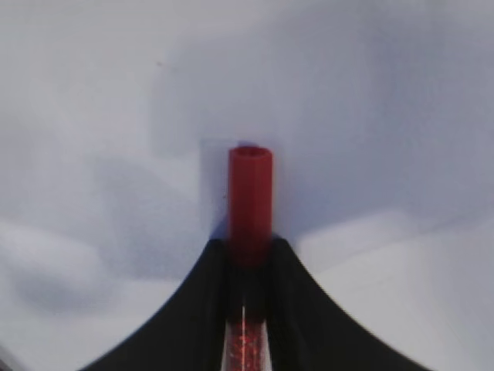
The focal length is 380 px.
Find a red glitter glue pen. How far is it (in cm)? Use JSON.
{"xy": [251, 162], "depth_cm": 10.3}
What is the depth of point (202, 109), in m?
0.104
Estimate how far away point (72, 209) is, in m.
0.116
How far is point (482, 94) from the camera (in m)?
0.102
